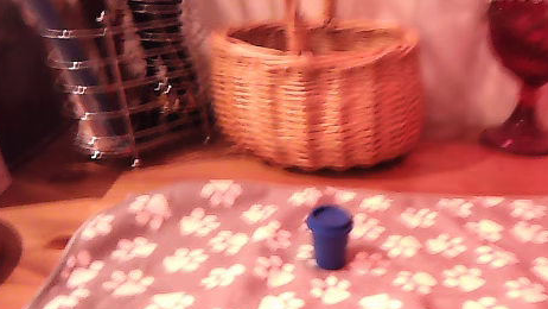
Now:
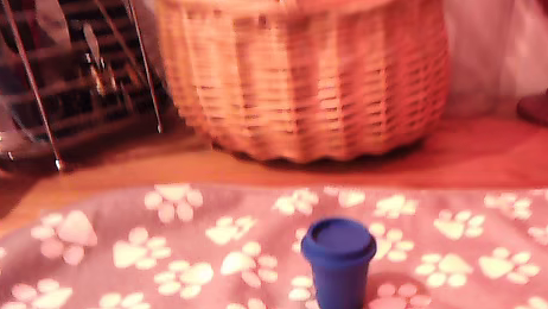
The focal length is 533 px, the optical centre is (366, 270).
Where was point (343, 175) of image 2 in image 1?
[341, 179]
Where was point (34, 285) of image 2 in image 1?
[132, 240]
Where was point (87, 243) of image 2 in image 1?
[164, 215]
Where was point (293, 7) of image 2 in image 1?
[310, 62]
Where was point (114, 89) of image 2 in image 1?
[177, 109]
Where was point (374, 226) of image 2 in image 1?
[358, 215]
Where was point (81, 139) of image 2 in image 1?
[152, 145]
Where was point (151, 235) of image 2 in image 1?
[206, 214]
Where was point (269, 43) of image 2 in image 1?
[292, 86]
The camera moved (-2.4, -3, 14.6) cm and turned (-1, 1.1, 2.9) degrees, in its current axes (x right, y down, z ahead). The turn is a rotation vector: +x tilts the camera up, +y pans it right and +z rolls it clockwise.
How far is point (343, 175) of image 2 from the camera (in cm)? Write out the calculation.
Same point in image 1: (341, 179)
Lens distortion: small
Corrected for the turn = (341, 179) rotated by (1, -1.1, -2.9) degrees = (326, 171)
Parallax in x = 326 - 343 = -17 px
Pixels from centre = 326 - 366 = -40 px
Depth = (focal length * move right - pixels from centre * move ahead) / parallax = (533 * (-2.4) - (-40) * 14.6) / (-17) = (-1279.2 - (-584)) / (-17) = -695.2 / (-17) = 40.9 cm
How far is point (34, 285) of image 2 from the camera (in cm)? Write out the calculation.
Same point in image 1: (132, 240)
Lens distortion: small
Corrected for the turn = (132, 240) rotated by (1, -1.1, -2.9) degrees = (118, 243)
Parallax in x = 118 - 34 = 84 px
Pixels from centre = 118 - 366 = -248 px
Depth = (focal length * move right - pixels from centre * move ahead) / parallax = (533 * (-2.4) - (-248) * 14.6) / 84 = (-1279.2 - (-3620.8)) / 84 = 2341.6 / 84 = 27.9 cm
